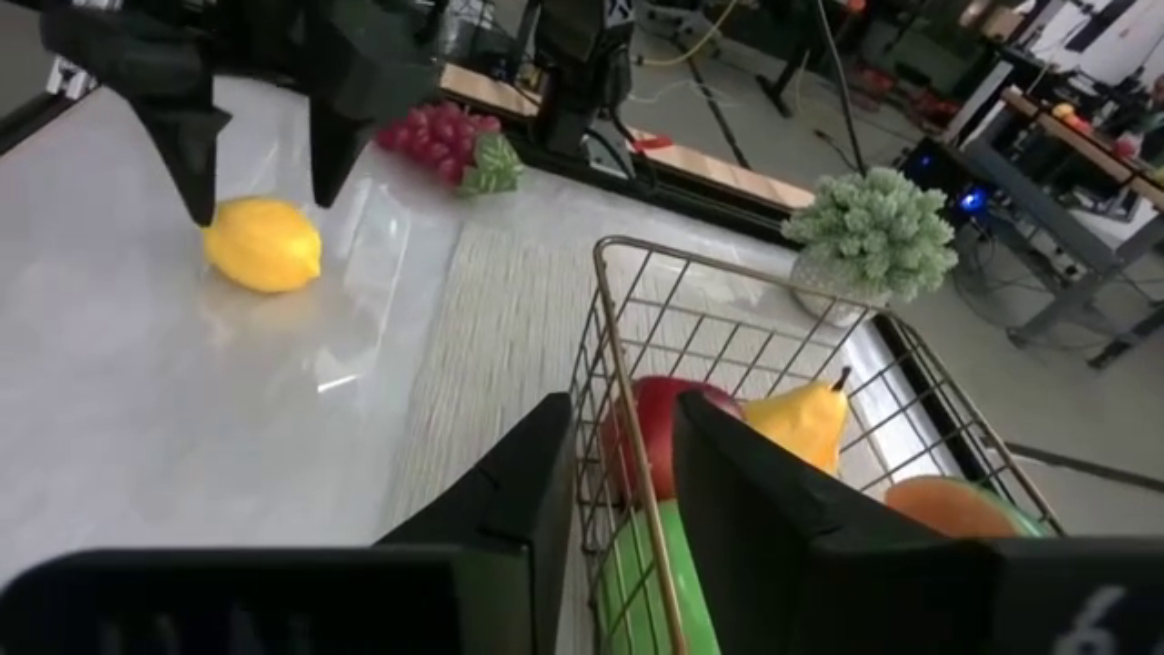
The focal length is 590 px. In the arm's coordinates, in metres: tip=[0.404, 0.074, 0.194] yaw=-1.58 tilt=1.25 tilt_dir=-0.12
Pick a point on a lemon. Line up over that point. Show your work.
Lemon: at (264, 246)
Going straight down, the gripper lands: below the image
Error right in the image ≈ -0.145 m
Error up in the image ≈ 0.210 m
Image right, in the arm's axes = (cos(yaw), sin(yaw)) = (cos(-1.58), sin(-1.58)) = (-0.009, -1.000)
Image up, in the arm's axes = (-sin(yaw), cos(yaw)) = (1.000, -0.009)
Move = error right × image right + error up × image up = -0.145 × (-0.009, -1.000) + 0.210 × (1.000, -0.009) = (0.211, 0.143) m
New position = tip + move = (0.404, 0.074) + (0.211, 0.143) = (0.615, 0.217) m
Distance to move = √(0.211² + 0.143²) = 0.255 m
Already lined up (within 0.02 m)? 0.255 ≥ 0.02, so no
